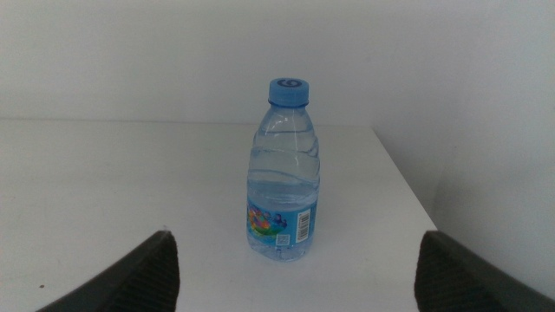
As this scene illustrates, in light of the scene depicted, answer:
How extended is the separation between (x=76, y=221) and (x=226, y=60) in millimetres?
308

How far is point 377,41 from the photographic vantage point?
58.3 cm

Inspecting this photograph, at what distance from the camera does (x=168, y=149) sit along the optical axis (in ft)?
1.83

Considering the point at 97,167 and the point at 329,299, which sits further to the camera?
the point at 97,167

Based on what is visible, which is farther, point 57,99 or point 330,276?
point 57,99

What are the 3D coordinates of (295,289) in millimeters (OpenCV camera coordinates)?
(20, 114, 339)

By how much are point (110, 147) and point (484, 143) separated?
0.53 metres

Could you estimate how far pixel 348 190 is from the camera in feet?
1.60

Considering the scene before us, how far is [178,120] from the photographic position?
632mm

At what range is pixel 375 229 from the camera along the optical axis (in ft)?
1.38

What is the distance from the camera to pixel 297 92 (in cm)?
29.6

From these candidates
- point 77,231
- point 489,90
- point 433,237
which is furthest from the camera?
point 489,90

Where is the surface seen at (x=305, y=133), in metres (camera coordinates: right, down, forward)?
(0.028, -0.021, 0.325)

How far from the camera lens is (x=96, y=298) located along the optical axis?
80mm

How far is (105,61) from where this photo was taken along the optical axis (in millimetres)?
578

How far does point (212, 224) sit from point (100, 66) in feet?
1.08

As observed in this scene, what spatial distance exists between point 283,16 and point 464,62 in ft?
0.94
